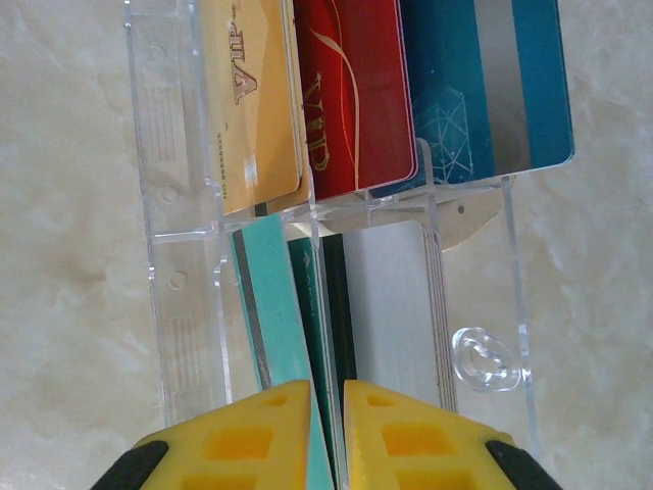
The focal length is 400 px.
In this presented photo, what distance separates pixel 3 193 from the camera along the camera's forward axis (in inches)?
6.12

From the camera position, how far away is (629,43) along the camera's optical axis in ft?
0.820

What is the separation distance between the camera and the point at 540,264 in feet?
0.734

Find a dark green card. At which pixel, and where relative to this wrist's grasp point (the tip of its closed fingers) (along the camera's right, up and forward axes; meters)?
[312, 305], offset (-0.004, 0.020, 0.017)

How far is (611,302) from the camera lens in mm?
237

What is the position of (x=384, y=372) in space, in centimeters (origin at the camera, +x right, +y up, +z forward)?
(1.6, -3.4, 11.1)

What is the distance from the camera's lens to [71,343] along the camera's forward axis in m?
0.160

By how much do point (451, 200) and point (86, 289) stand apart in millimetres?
154

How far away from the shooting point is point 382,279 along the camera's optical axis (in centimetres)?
10.9

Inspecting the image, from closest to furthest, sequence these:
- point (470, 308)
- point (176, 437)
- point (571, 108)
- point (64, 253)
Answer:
1. point (176, 437)
2. point (64, 253)
3. point (470, 308)
4. point (571, 108)

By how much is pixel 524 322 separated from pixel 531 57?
0.533ft

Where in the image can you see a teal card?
(271,305)

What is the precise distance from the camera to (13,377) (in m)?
0.154

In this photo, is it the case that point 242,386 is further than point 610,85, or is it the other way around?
point 610,85

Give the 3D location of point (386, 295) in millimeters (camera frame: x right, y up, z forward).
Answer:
(16, -12, 108)

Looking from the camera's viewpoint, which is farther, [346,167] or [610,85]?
[610,85]

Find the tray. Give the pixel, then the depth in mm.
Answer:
[169, 254], 169 mm

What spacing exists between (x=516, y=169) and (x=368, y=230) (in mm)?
40

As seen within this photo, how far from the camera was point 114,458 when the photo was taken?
16.2cm

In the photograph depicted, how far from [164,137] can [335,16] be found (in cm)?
9.4
